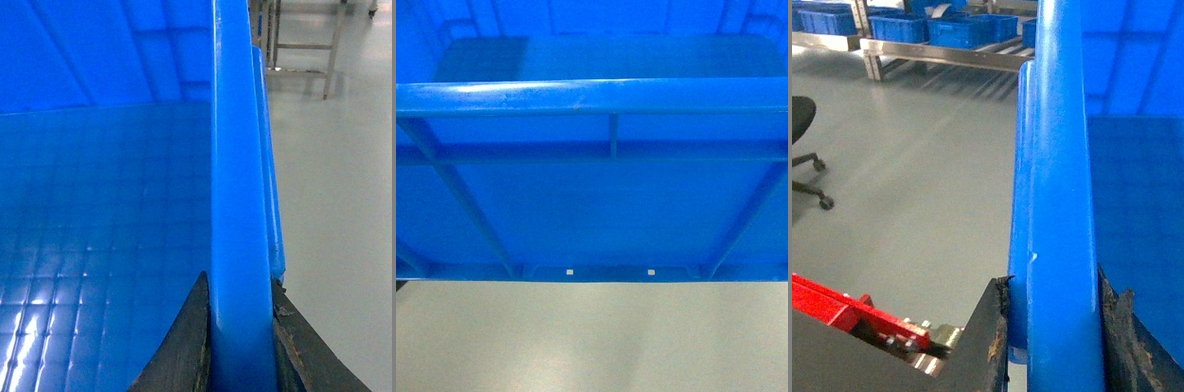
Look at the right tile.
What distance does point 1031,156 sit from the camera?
108 mm

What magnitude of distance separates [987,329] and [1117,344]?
25 mm

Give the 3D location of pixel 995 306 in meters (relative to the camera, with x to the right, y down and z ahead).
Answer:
(0.002, 0.024, 0.082)

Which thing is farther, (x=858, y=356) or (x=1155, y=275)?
(x=858, y=356)

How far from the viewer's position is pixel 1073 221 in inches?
3.61

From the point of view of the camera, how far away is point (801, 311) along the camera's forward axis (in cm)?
43.4

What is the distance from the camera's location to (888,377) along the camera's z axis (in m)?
0.37

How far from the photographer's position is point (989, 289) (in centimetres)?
8.7

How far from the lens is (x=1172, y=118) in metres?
0.30

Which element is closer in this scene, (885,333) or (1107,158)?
(1107,158)

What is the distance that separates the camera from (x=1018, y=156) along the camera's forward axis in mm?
129

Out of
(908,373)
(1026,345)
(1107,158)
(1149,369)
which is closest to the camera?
(1149,369)

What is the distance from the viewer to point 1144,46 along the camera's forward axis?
0.24 metres

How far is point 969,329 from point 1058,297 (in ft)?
0.07

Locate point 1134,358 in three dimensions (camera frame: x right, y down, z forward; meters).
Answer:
(0.027, 0.030, 0.067)

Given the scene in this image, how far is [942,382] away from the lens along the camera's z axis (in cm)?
6.7

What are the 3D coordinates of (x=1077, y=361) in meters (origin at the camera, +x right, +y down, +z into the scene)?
(0.018, 0.033, 0.075)

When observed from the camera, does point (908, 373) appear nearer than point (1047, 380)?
No

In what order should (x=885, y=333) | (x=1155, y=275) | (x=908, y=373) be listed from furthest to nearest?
(x=885, y=333), (x=908, y=373), (x=1155, y=275)

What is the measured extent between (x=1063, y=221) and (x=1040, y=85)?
0.162ft

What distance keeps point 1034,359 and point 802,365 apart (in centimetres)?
39.0

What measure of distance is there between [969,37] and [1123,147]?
7.161ft
